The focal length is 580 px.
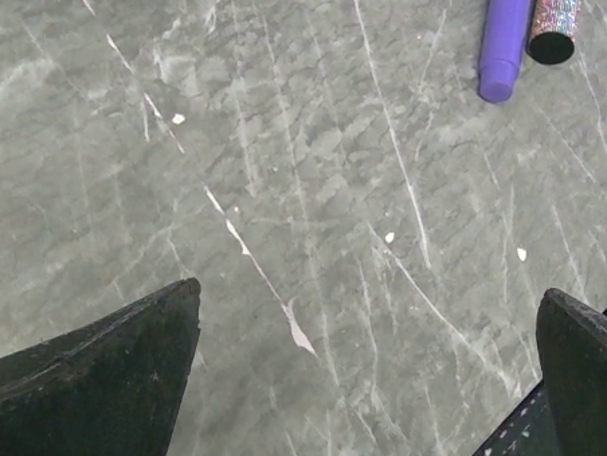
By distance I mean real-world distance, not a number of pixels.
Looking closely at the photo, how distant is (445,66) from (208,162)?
0.678ft

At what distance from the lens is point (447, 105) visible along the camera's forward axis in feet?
1.379

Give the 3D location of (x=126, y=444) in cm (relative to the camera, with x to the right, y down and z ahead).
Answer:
(-3.3, 4.1, 11.6)

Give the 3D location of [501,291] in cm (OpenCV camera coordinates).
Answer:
(13.4, 4.3, 37.7)

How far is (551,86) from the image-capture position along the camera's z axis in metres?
0.475

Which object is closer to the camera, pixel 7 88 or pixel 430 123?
pixel 7 88

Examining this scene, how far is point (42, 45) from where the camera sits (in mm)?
330

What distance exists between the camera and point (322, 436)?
0.305 meters

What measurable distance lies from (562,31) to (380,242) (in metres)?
0.250

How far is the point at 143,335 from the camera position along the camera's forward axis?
0.398 ft

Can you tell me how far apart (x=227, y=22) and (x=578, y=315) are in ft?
1.050

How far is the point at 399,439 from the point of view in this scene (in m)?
0.318

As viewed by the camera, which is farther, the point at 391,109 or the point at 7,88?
the point at 391,109

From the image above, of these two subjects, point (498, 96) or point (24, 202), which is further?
point (498, 96)

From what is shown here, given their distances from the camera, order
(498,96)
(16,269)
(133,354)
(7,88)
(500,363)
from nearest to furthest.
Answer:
(133,354) < (16,269) < (7,88) < (500,363) < (498,96)

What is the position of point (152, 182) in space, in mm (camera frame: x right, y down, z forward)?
(-78, -24, 323)

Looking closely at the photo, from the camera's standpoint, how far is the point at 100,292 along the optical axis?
0.295 metres

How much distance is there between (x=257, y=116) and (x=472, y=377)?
0.207 metres

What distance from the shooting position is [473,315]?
364mm

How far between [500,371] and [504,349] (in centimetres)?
1.6

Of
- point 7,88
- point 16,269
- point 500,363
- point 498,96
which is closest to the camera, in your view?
point 16,269

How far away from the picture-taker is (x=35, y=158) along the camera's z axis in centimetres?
30.7
